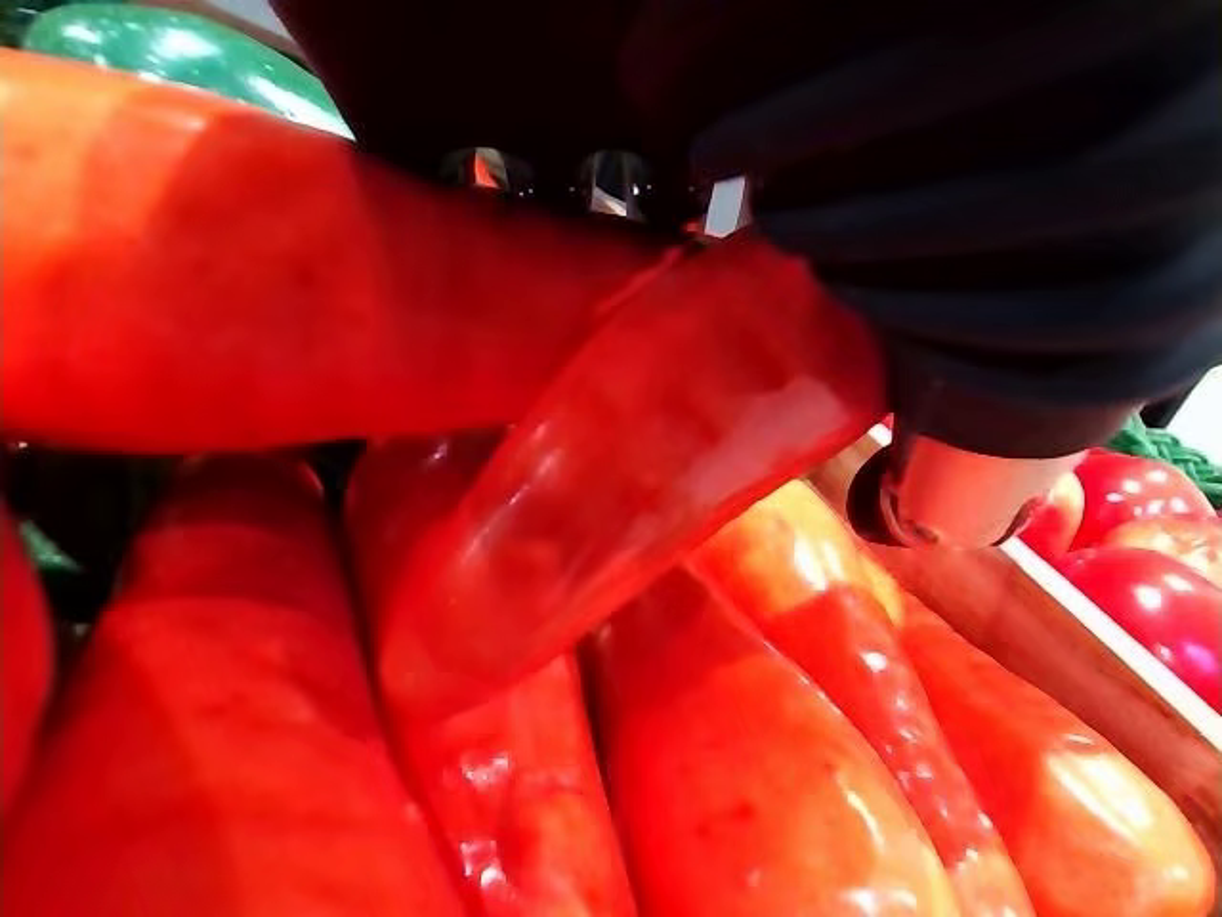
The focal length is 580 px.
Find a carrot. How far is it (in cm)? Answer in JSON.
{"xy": [222, 281], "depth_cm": 4.9}
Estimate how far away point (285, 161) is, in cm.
5.1
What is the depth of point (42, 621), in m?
0.051
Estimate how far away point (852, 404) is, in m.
0.058
